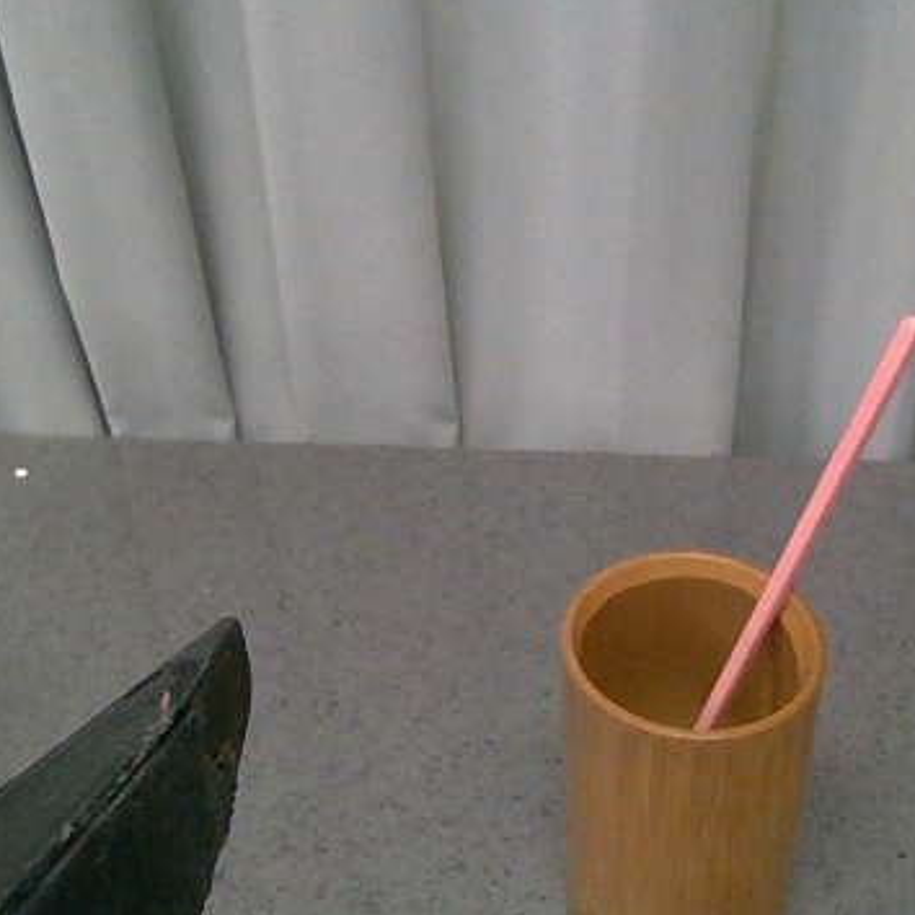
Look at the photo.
**Question:** Is the cup on the gripper's right or left side?
**Answer:** Right

**Question:** I need the approach-axis distance from the fingertips to the cup.
**Answer:** 0.126 m

**Question:** From the gripper's perspective, how far above or below its aim is the cup?
**Answer:** Down: 0.183 m

